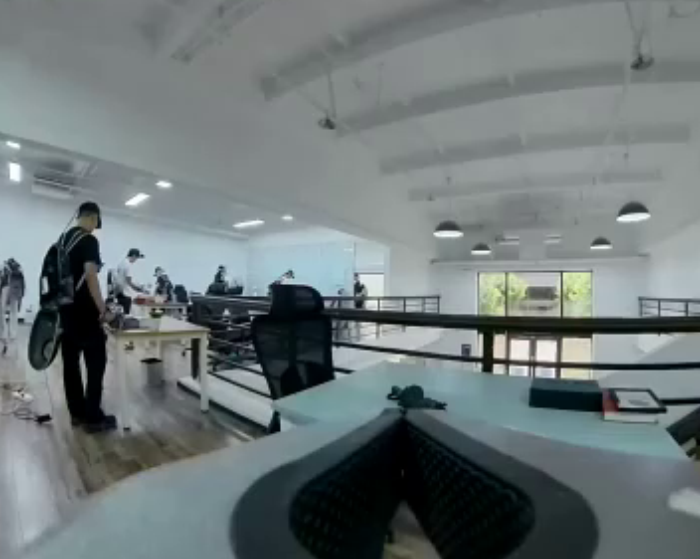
the surface at [122, 265] behind the surface at [404, 8] (depth): 2.12 m
camera distance the surface at [531, 233] minus the surface at [358, 116]: 1.38 m
viewer distance to the surface at [350, 2]: 2.13 m
camera depth of the surface at [201, 450]: 1.88 m
